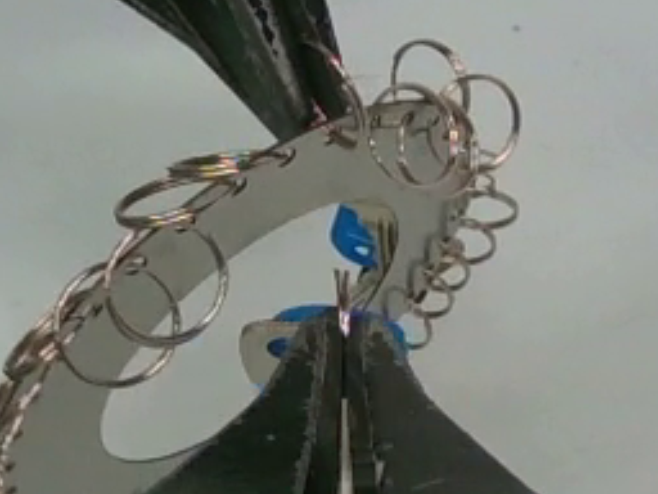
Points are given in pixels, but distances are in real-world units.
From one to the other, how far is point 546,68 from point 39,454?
0.493 m

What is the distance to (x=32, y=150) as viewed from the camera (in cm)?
51.6

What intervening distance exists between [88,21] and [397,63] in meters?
0.180

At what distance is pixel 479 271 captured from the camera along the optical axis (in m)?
0.516

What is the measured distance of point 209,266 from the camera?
0.188 metres

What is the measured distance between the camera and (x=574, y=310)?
0.511 metres

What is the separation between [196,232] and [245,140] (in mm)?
366

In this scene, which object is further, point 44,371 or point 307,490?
point 44,371

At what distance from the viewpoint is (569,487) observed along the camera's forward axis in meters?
0.449

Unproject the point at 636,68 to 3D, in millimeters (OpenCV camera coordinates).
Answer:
(198, -115, 642)

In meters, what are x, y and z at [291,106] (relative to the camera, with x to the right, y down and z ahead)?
(-0.007, -0.026, 0.189)

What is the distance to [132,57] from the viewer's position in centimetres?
56.9

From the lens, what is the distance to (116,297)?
0.601ft

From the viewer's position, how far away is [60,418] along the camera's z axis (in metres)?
0.193

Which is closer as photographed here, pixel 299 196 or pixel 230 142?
pixel 299 196

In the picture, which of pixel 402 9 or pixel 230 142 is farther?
pixel 402 9

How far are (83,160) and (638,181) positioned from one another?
1.021 ft

